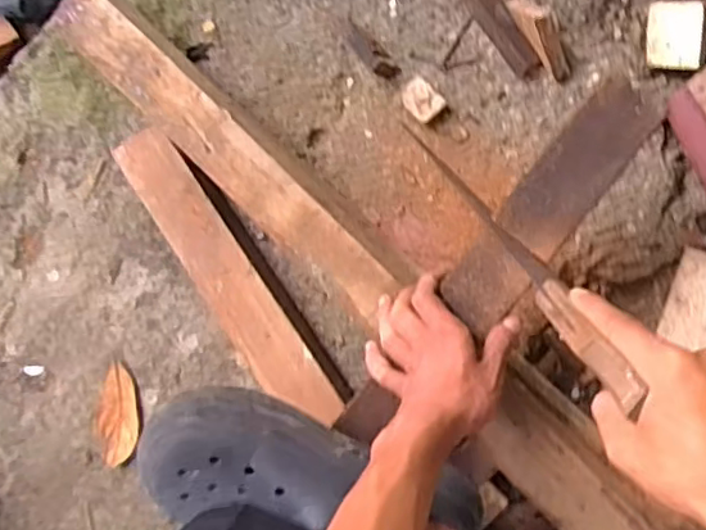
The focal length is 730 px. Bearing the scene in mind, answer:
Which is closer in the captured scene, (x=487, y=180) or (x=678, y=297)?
(x=678, y=297)

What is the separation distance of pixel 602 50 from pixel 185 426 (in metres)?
0.490

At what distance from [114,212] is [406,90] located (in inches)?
13.30

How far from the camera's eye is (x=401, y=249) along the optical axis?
710 mm

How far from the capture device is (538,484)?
60.4cm

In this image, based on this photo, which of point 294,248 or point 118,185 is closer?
point 294,248

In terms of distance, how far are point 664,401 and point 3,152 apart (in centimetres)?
75.1

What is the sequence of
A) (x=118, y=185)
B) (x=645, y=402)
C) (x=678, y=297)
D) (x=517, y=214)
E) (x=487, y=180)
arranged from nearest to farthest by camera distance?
(x=645, y=402), (x=517, y=214), (x=678, y=297), (x=487, y=180), (x=118, y=185)

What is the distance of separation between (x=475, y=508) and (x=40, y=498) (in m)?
0.489

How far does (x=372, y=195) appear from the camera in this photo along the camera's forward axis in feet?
2.389

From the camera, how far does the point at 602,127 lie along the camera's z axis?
19.94 inches

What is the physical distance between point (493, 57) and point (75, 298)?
50.3 cm

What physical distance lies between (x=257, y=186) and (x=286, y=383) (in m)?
0.188

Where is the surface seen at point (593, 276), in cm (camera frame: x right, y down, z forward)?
(23.1, 1.1, 66.9)

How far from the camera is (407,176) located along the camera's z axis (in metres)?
0.716

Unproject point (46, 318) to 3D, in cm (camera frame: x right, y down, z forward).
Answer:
(-31.6, 5.6, 83.5)

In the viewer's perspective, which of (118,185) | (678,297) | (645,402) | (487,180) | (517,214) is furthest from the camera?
(118,185)

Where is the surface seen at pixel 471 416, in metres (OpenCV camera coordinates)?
(0.084, 0.103, 0.497)

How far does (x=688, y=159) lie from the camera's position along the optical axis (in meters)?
0.639

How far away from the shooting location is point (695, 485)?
345 millimetres

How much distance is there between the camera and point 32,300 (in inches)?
33.19

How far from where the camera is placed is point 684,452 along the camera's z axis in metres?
0.350

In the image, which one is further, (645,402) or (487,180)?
(487,180)
